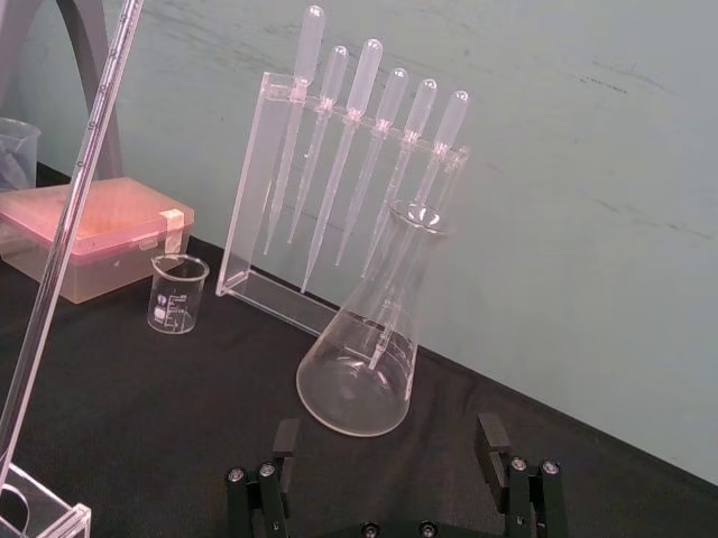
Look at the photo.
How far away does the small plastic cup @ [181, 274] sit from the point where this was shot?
Roughly 33.8 cm
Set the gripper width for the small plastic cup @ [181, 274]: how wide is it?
Roughly 3.4 cm
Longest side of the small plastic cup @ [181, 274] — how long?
Roughly 6.0 cm
